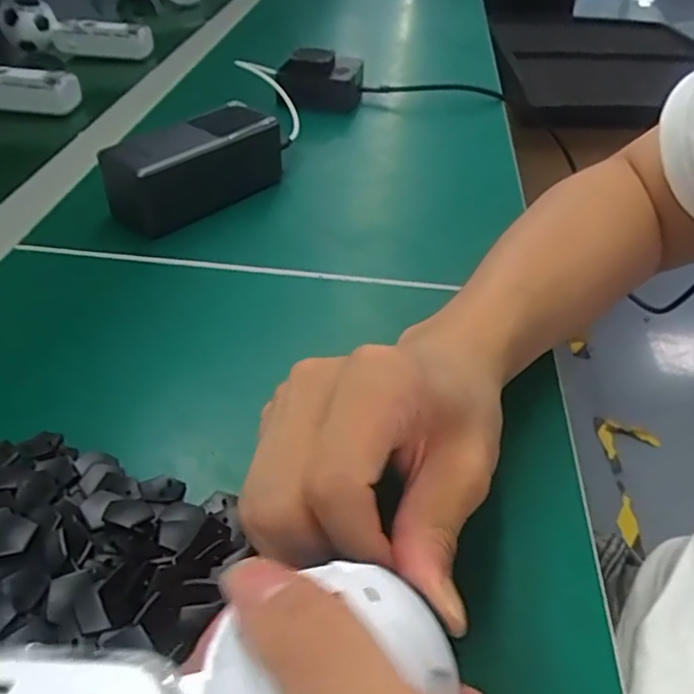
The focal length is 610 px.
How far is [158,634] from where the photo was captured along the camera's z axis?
208 mm

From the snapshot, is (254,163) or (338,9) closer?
(254,163)

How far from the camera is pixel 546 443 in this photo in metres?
0.29

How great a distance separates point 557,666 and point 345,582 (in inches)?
4.32

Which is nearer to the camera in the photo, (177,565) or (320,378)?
(320,378)

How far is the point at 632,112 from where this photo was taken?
3.567 feet

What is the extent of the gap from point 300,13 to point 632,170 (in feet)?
3.03

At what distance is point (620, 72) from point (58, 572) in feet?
4.22

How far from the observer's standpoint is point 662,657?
1.049ft

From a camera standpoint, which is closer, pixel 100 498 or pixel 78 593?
pixel 78 593

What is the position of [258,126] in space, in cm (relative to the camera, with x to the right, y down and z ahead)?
(-6.6, -16.5, 45.0)

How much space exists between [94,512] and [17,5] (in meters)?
0.72

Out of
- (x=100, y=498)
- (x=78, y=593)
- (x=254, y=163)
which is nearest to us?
(x=78, y=593)

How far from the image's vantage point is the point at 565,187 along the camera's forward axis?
369mm

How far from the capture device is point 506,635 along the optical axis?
0.22 meters

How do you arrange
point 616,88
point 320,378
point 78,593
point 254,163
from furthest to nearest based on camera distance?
1. point 616,88
2. point 254,163
3. point 78,593
4. point 320,378

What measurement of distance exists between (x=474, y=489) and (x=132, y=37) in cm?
77.0

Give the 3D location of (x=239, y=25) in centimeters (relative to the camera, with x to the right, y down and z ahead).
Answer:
(-15.2, -45.6, 85.0)

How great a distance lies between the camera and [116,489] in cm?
25.8

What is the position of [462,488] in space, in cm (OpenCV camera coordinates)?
(3.7, 4.6, 20.0)

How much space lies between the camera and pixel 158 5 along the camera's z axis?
1101mm

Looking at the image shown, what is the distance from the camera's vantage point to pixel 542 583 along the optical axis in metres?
0.24

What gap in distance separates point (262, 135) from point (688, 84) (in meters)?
0.28
